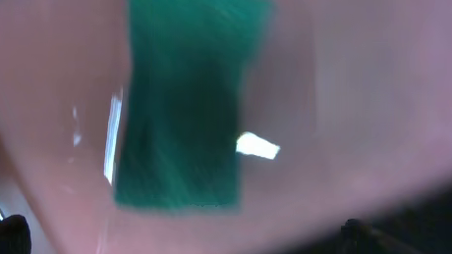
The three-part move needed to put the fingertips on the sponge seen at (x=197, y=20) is 7 mm right, 51 mm up and 72 mm forward.
